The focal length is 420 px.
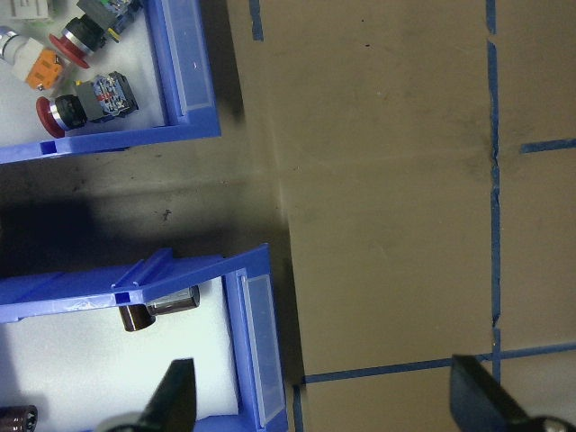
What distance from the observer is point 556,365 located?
1.614 feet

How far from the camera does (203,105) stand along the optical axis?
0.332 m

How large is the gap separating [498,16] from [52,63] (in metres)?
0.428

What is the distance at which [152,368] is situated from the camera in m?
0.441

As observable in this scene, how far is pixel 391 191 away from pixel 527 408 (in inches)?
12.61

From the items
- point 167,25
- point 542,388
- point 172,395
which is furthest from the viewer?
point 542,388

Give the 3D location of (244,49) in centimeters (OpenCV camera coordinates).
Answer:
(-4.7, -16.4, 41.1)

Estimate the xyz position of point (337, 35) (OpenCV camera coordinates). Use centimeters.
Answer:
(4.6, -17.9, 41.3)

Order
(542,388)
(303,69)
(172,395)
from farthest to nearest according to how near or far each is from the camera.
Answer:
(542,388) > (303,69) > (172,395)

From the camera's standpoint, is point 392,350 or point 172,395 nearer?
point 172,395

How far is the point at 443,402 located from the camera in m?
0.494

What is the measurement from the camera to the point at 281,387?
1.333 ft

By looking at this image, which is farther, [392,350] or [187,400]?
[392,350]

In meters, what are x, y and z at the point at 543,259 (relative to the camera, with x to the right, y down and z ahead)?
(0.283, 0.050, 0.467)

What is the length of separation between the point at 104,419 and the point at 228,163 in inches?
12.06

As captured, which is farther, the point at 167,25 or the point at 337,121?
the point at 337,121

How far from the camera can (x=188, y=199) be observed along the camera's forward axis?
43.5 cm

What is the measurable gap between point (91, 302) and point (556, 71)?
486 mm

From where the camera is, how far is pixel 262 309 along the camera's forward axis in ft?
1.235

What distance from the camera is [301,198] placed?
44.1cm

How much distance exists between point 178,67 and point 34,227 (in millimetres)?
246

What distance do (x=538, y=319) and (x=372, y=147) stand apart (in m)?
0.282

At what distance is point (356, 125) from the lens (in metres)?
0.430
